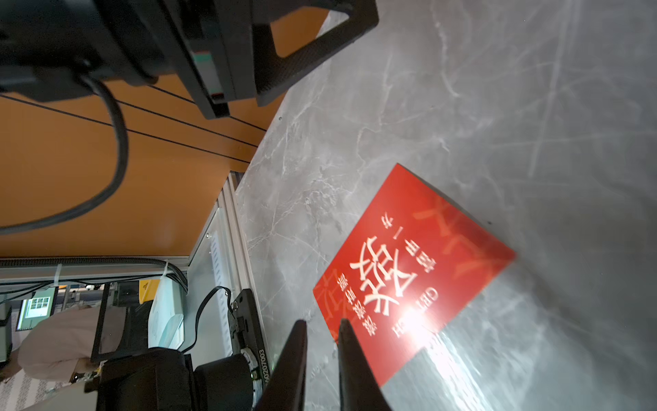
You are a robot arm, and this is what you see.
- What's the sideways correction so the jaws line up with the red card, in centimeters?
- right 6.5 cm
- remaining TCP advance to the red card, in centimeters?
- 6.4 cm
